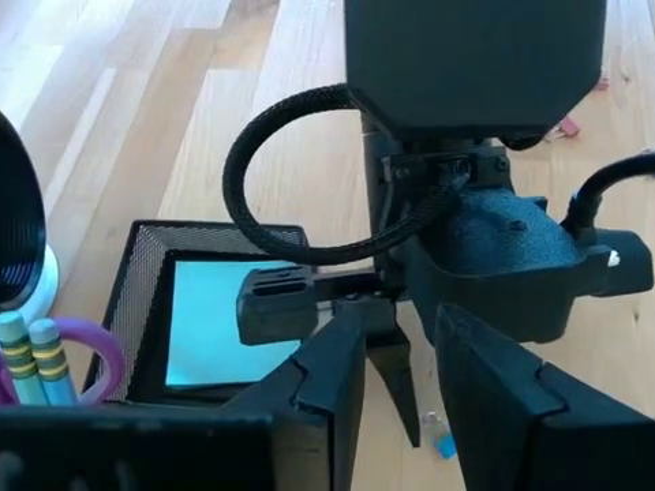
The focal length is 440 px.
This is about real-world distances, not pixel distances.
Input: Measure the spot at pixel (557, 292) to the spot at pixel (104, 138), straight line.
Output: 355 mm
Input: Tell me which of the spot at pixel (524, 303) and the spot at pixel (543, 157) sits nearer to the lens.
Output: the spot at pixel (524, 303)
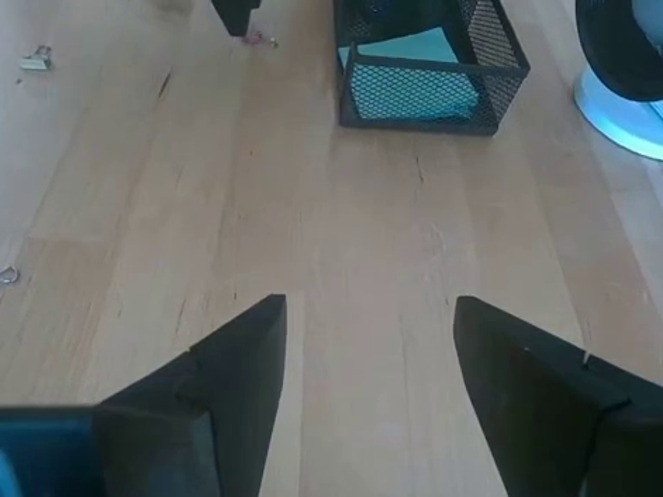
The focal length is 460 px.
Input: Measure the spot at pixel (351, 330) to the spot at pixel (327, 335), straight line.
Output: 12 mm
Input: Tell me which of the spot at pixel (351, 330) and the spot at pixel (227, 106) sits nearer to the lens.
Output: the spot at pixel (351, 330)
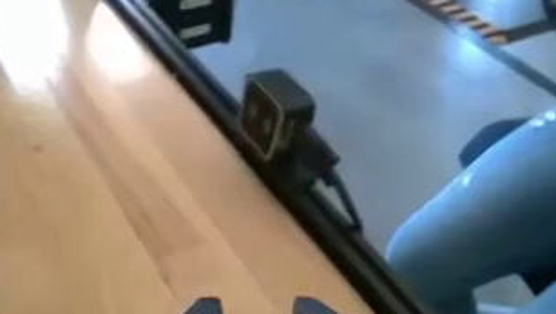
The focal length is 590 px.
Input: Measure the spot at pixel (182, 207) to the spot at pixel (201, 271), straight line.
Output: 54 mm
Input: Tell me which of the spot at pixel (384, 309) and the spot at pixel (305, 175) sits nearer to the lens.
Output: the spot at pixel (384, 309)
